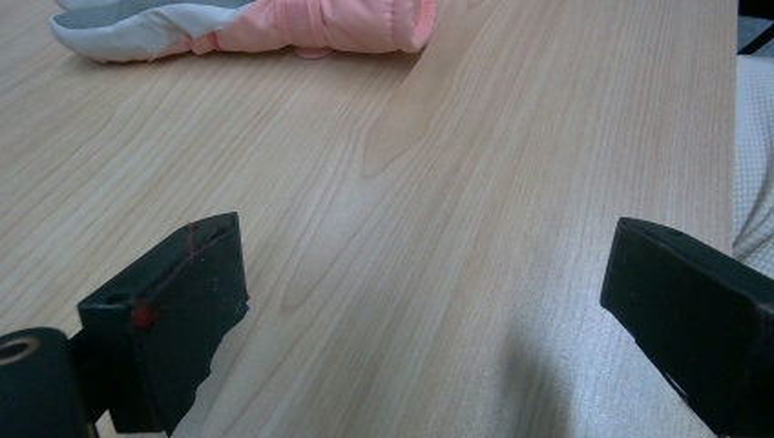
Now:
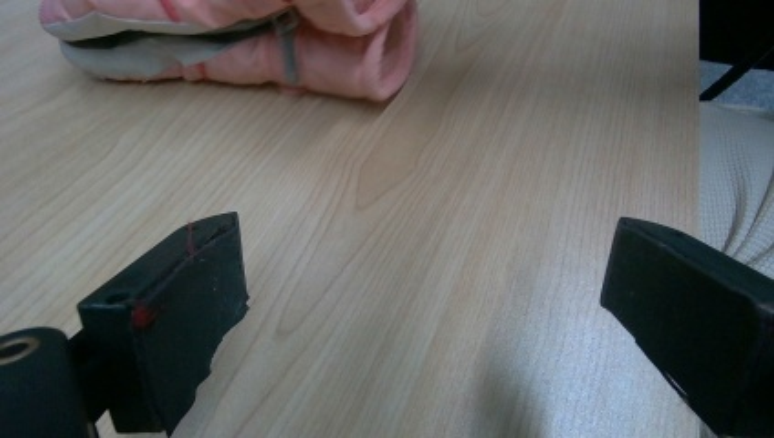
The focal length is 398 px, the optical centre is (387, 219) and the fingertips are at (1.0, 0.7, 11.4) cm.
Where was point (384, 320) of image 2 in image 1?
[393, 294]
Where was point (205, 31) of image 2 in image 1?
out of view
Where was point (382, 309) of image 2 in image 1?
[391, 282]
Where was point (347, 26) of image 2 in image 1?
out of view
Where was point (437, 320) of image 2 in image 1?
[448, 294]
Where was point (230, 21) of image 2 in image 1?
out of view
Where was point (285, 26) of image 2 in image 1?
out of view
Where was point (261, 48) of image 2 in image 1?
[279, 6]
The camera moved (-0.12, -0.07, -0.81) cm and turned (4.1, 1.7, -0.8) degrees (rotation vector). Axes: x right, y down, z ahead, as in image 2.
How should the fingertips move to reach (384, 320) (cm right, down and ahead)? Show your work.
Same point in image 1: (393, 294)
Lens distortion: small
With the camera's turn undone = (393, 294) rotated by (-4.1, -1.7, 0.8) degrees = (380, 324)
Disparity in x = 380 - 384 = -4 px, too small to triangulate
Depth by eye ~ 13.5 cm
Right of the camera = (x - centre x) * depth / focal length = (384 - 387) * 13.5 / 398 = -0.1 cm
Down from the camera = (y - centre y) * depth / focal length = (320 - 219) * 13.5 / 398 = 3.4 cm
Offset = (right, down, depth) - fingertips = (-0.1, 3.4, 13.5) - (1.0, 0.7, 11.4) = (-1.1, 2.7, 2.1) cm
Would the fingertips close on that exact spot? no
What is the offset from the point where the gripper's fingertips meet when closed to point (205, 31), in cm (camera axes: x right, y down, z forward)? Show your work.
Same point in image 1: out of view, so can't triangulate
Depth by eye ~ 17.8 cm
Right of the camera = (x - centre x) * depth / focal length = (205 - 387) * 17.8 / 398 = -8.1 cm
Down from the camera = (y - centre y) * depth / focal length = (31 - 219) * 17.8 / 398 = -8.4 cm
Offset = (right, down, depth) - fingertips = (-8.1, -8.4, 17.8) - (1.0, 0.7, 11.4) = (-9.1, -9.1, 6.4) cm
Would the fingertips close on that exact spot? no
